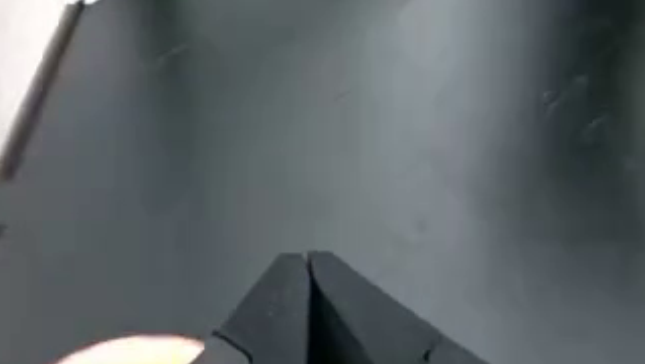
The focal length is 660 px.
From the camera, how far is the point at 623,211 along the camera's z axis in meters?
0.30

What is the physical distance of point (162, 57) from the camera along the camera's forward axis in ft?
1.15

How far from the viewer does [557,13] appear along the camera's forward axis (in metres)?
0.37

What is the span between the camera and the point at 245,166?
0.31 meters

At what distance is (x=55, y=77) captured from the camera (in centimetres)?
34.3

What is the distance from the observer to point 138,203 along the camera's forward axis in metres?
0.30

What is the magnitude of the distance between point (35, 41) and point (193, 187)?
0.492ft

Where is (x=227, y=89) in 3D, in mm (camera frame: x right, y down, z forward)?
(-51, -49, 339)

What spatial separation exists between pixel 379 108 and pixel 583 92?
0.334 feet

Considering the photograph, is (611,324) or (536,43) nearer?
(611,324)

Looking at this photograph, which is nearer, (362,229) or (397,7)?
(362,229)

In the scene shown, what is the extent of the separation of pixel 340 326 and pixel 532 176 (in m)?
0.25

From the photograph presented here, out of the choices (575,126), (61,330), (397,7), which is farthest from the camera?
(397,7)

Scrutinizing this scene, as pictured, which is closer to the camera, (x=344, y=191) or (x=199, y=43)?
(x=344, y=191)

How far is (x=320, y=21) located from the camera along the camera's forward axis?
0.37 m

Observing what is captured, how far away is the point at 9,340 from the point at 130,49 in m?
0.17

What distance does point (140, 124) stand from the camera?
326 millimetres

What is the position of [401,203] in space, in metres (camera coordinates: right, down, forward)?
(0.034, 0.009, 0.303)

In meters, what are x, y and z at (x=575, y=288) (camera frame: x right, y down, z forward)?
(0.102, 0.043, 0.283)

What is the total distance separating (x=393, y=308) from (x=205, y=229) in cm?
21.9

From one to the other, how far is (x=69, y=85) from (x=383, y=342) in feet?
1.02

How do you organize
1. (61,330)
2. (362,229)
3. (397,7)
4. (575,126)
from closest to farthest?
(61,330), (362,229), (575,126), (397,7)

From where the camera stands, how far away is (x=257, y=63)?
34.9 centimetres
